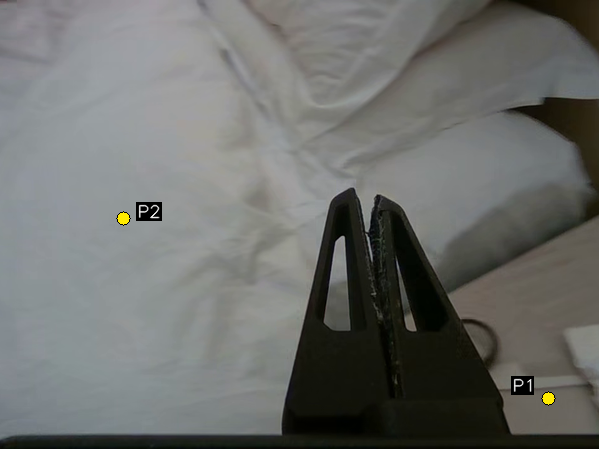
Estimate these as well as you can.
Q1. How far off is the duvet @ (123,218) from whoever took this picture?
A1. approx. 403 millimetres

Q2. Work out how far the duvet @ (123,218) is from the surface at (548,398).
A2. approx. 435 millimetres

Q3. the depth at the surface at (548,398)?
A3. approx. 354 millimetres

